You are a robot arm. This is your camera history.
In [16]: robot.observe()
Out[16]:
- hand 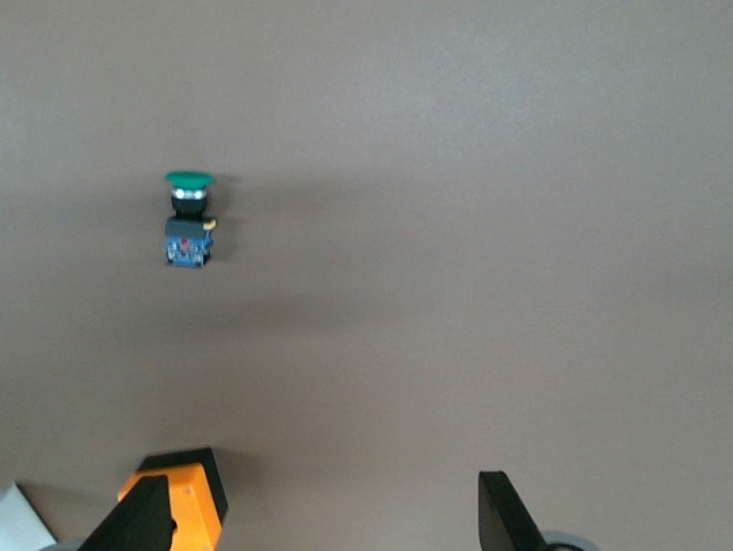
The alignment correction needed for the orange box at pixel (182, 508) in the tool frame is 15 centimeters to the left and 17 centimeters down.
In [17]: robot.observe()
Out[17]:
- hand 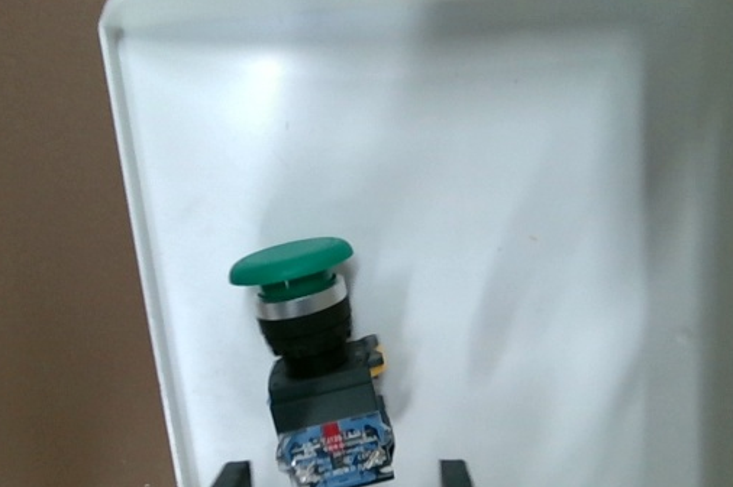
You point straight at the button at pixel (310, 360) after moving 2 centimeters to the left and 2 centimeters up.
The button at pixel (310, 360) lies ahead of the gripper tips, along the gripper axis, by 7 centimeters.
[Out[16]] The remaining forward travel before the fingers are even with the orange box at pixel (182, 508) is 29 centimeters.
